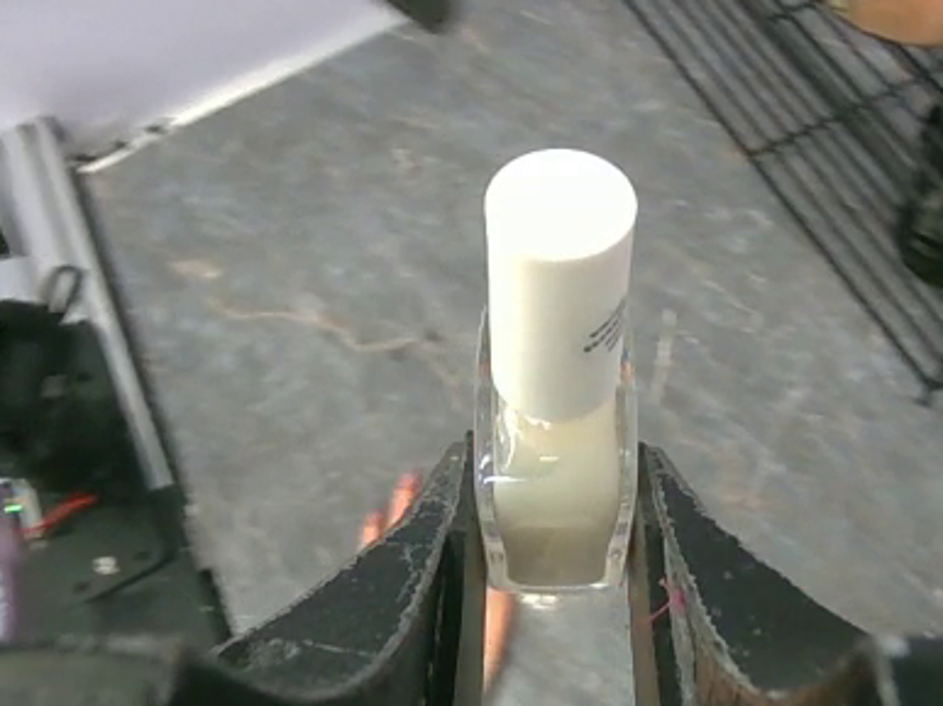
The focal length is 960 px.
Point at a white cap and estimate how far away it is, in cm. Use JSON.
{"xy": [560, 203], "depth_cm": 9.8}
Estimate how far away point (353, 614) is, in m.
0.09
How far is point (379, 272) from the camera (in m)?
0.68
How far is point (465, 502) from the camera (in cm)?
12.8
